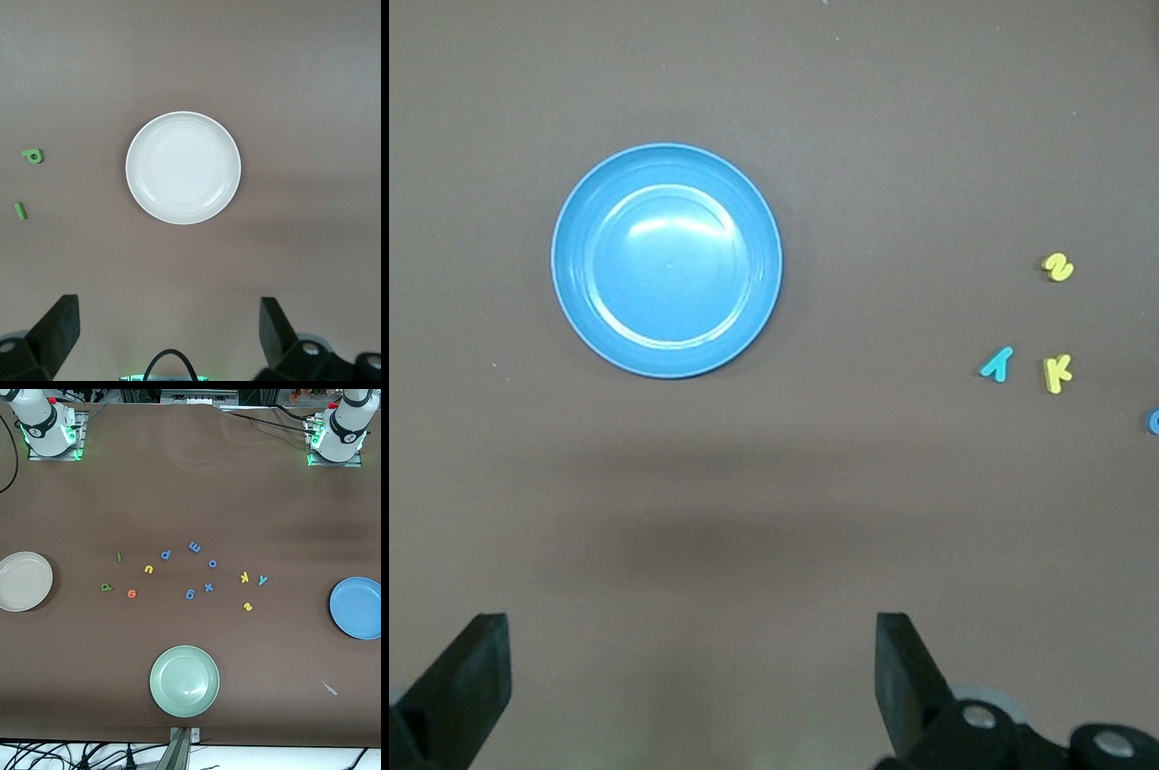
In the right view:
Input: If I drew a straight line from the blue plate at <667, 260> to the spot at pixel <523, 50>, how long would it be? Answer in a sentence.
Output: A string stretched from the blue plate at <667, 260> to the spot at pixel <523, 50> would measure 21.6 centimetres.
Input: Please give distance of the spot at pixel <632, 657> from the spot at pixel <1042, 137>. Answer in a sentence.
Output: Taking depth into account, the spot at pixel <632, 657> and the spot at pixel <1042, 137> are 61.3 centimetres apart.
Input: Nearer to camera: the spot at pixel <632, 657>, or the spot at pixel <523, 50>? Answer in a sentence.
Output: The spot at pixel <632, 657> and the spot at pixel <523, 50> differ in depth, and the closer of them is the spot at pixel <523, 50>.
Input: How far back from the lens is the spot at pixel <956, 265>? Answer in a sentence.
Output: The spot at pixel <956, 265> lies at roughly 56.7 centimetres from the camera.
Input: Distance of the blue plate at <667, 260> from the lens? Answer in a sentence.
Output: From where the picture was taken, the blue plate at <667, 260> is about 54.3 centimetres away.
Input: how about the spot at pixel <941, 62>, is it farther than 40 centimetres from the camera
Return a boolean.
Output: True
